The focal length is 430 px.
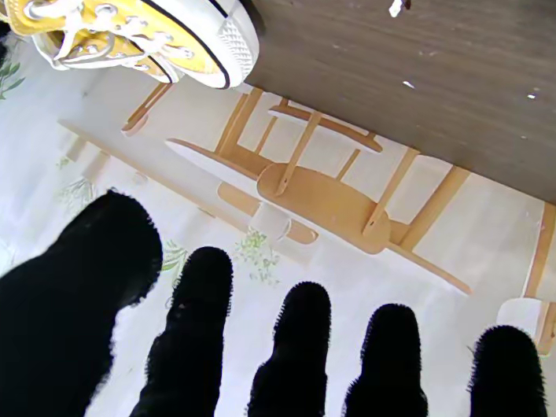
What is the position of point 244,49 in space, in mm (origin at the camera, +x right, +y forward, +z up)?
(-21, 268, 99)

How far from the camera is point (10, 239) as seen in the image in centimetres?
64.8

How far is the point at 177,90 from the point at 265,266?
27.8 centimetres

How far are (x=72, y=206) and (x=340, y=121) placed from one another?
0.400 meters

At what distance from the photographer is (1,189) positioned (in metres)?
0.684

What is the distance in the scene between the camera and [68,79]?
26.74 inches

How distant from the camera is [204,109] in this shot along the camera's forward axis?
0.558 metres

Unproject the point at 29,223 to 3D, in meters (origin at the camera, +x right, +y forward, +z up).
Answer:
(-0.379, 0.640, -0.023)

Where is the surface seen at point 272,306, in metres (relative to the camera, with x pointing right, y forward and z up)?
(-0.007, 0.469, -0.107)

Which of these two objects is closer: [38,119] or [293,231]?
[293,231]

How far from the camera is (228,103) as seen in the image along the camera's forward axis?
54.4 cm

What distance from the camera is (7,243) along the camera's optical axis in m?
0.648

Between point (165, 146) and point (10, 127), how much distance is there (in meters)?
0.337

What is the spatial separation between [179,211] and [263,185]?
0.118 meters

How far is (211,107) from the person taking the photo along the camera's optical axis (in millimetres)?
554

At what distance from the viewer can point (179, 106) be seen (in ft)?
1.891

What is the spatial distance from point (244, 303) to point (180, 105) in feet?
0.916

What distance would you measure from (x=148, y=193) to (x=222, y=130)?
0.132m

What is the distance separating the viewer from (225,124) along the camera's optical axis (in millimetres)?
539
